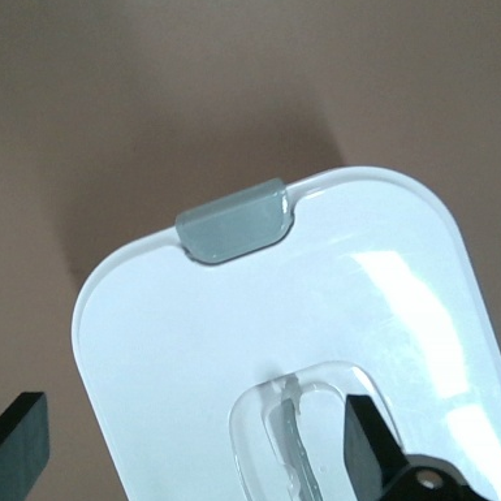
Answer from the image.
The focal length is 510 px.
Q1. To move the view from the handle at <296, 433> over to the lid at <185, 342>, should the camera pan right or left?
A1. left

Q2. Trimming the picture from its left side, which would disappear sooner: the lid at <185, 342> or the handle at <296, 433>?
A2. the lid

